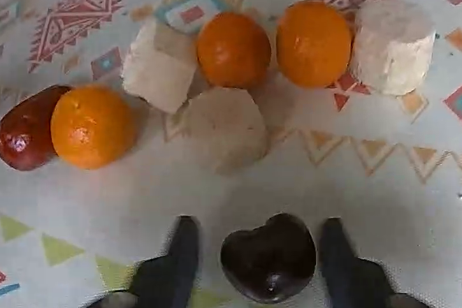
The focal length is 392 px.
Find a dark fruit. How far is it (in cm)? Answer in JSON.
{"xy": [269, 265], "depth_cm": 10.5}
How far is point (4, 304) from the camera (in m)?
0.124
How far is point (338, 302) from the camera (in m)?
0.088
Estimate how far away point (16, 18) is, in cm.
26.0
